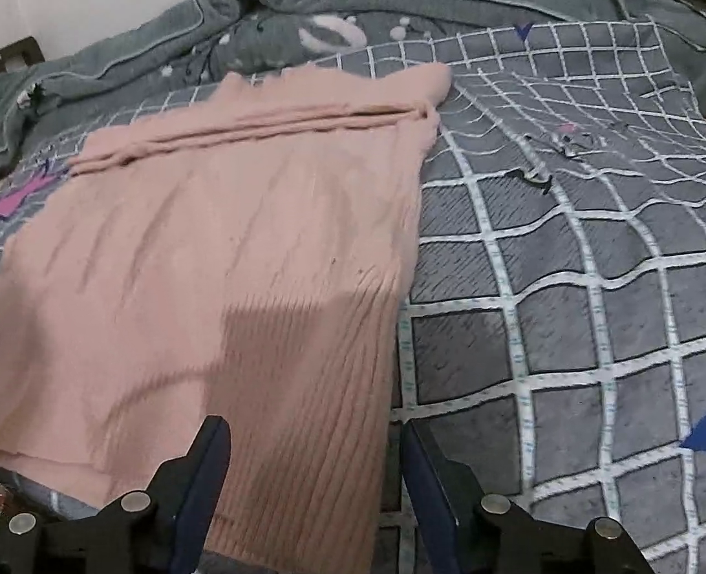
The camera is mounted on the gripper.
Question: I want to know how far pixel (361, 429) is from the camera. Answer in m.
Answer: 0.113 m from the camera.

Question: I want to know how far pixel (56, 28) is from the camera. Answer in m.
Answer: 0.790 m from the camera.

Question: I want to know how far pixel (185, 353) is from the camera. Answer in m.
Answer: 0.151 m from the camera.

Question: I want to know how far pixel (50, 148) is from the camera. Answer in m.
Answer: 0.469 m from the camera.

